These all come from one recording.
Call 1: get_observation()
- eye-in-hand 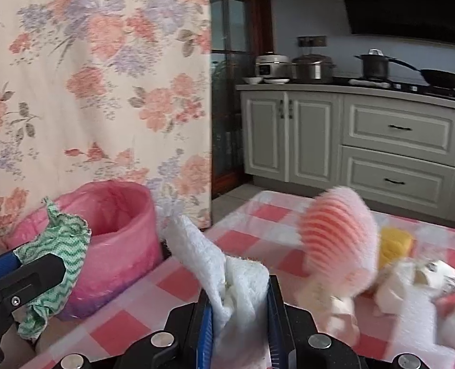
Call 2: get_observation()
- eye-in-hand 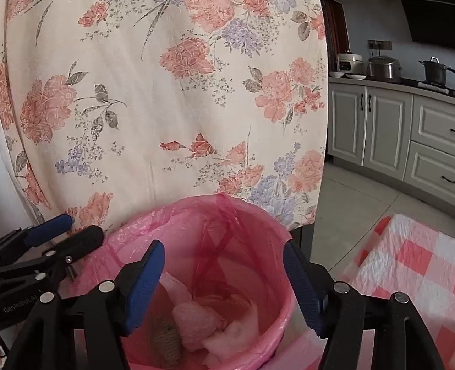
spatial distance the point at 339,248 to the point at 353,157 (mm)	912
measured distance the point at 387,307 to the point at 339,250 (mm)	1146
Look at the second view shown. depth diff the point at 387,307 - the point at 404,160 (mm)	-1121
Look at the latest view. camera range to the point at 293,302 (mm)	148
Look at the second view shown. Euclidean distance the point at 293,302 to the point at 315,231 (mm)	1153
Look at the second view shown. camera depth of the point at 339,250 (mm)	1031
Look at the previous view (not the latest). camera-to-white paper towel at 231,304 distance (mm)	98
